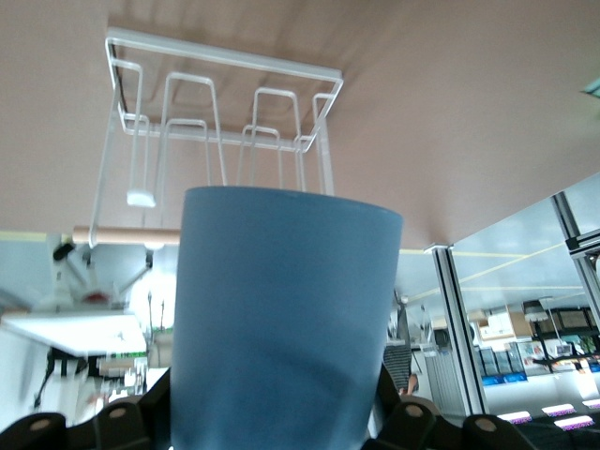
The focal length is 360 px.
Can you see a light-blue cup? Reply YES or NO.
YES.
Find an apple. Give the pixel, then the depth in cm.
I don't see an apple.
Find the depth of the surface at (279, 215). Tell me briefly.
Approximately 9 cm.
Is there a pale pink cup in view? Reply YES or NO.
NO.
